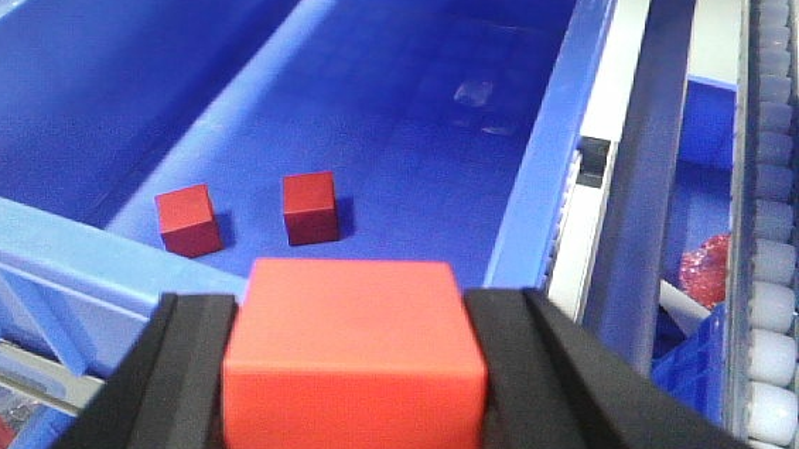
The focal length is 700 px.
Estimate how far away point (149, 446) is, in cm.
7.6
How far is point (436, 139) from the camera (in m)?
0.552
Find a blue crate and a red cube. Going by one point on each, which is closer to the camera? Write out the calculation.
Blue crate: pixel (366, 7), depth ≈ 70.1 cm
Red cube: pixel (187, 220), depth ≈ 47.1 cm
Compare the depths: 47.1 < 70.1
Closer: red cube
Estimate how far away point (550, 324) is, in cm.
9.6
